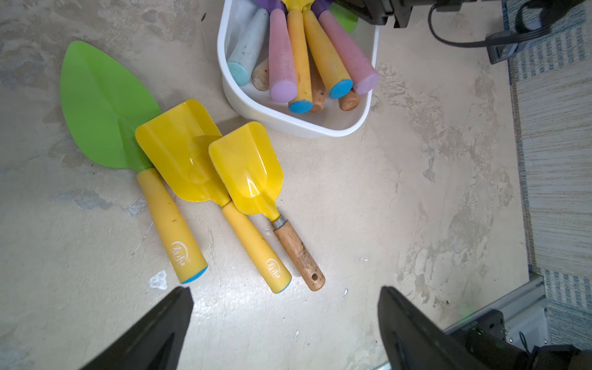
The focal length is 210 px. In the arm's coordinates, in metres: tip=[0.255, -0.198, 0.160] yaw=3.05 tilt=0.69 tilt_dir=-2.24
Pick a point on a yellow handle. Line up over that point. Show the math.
Yellow handle: at (190, 265)
Going straight down, the gripper lands at: (232, 240)
Gap right in the picture ≈ -0.042 m
Gap up in the picture ≈ -0.010 m
Picture right, in the arm's axes = (cos(yaw), sin(yaw)) = (cos(3.05), sin(3.05)) = (-0.996, 0.091)
Picture up, in the arm's axes = (-sin(yaw), cos(yaw)) = (-0.091, -0.996)
Move = gap right · picture right + gap up · picture up = -0.042 · (-0.996, 0.091) + (-0.010) · (-0.091, -0.996) = (0.043, 0.006) m
Goal = tip + move = (0.255, -0.198) + (0.043, 0.006) = (0.298, -0.192) m
Length of the move = √(0.043² + 0.006²) = 0.043 m
Lined up to begin with (within 0.02 m)? 0.043 ≥ 0.02, so no
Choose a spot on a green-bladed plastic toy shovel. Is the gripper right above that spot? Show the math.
Green-bladed plastic toy shovel: at (108, 103)
Going straight down, the gripper lands at: (232, 240)
Gap right in the picture ≈ -0.110 m
Gap up in the picture ≈ 0.120 m
Picture right, in the arm's axes = (cos(yaw), sin(yaw)) = (cos(3.05), sin(3.05)) = (-0.996, 0.091)
Picture up, in the arm's axes = (-sin(yaw), cos(yaw)) = (-0.091, -0.996)
Move = gap right · picture right + gap up · picture up = -0.110 · (-0.996, 0.091) + 0.120 · (-0.091, -0.996) = (0.099, -0.130) m
Goal = tip + move = (0.255, -0.198) + (0.099, -0.130) = (0.354, -0.328) m
Length of the move = √(0.099² + (-0.130)²) = 0.163 m
Lined up (within 0.02 m)? 0.163 ≥ 0.02, so no
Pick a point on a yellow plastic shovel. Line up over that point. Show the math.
Yellow plastic shovel: at (175, 137)
Going straight down, the gripper lands at: (232, 240)
Gap right in the picture ≈ -0.057 m
Gap up in the picture ≈ 0.095 m
Picture right, in the arm's axes = (cos(yaw), sin(yaw)) = (cos(3.05), sin(3.05)) = (-0.996, 0.091)
Picture up, in the arm's axes = (-sin(yaw), cos(yaw)) = (-0.091, -0.996)
Move = gap right · picture right + gap up · picture up = -0.057 · (-0.996, 0.091) + 0.095 · (-0.091, -0.996) = (0.048, -0.100) m
Goal = tip + move = (0.255, -0.198) + (0.048, -0.100) = (0.303, -0.298) m
Length of the move = √(0.048² + (-0.100)²) = 0.111 m
Lined up to begin with (within 0.02 m)? 0.111 ≥ 0.02, so no
